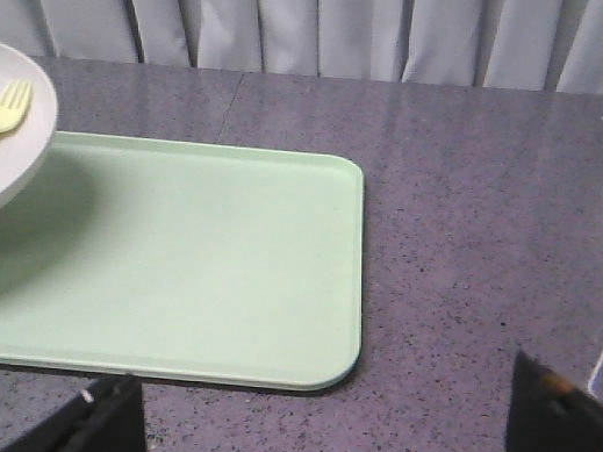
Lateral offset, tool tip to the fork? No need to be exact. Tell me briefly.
Looks like 227 mm to the left.
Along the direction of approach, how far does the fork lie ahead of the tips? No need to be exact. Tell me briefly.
I'd say 329 mm.
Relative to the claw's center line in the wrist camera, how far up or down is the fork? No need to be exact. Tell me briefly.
I'd say 21 mm up.
